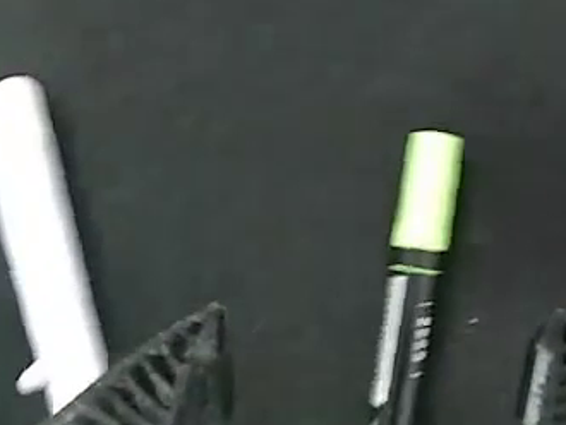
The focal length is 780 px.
<question>How far back from the lens is the surface at column 59, row 314?
A. 7 inches
B. 4 inches</question>
<answer>A</answer>
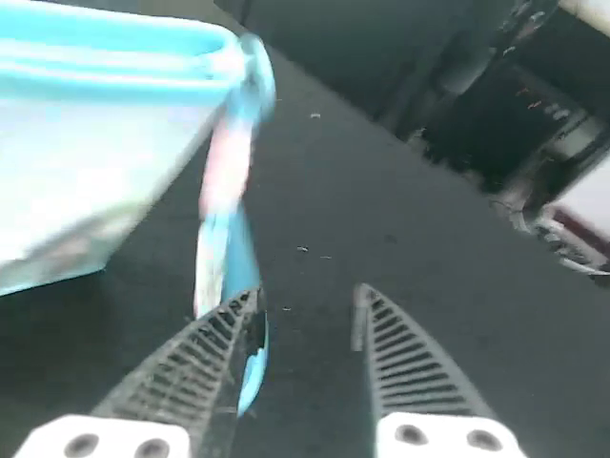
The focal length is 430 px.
<question>How far back from the lens is the surface at column 57, row 332?
A. 5 inches
B. 43 inches
C. 11 inches
D. 21 inches</question>
<answer>C</answer>
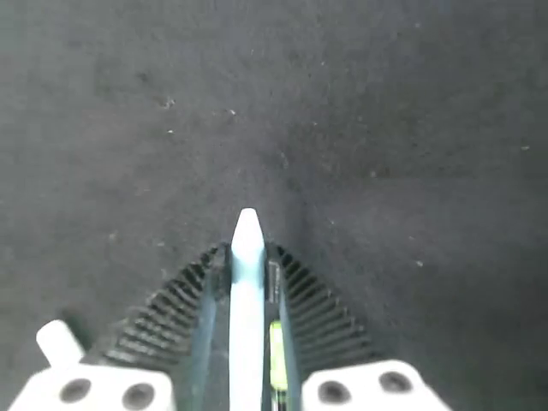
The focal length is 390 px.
<question>How far back from the lens is the pale blue pen at column 249, row 295?
A. 5 inches
B. 8 inches</question>
<answer>A</answer>
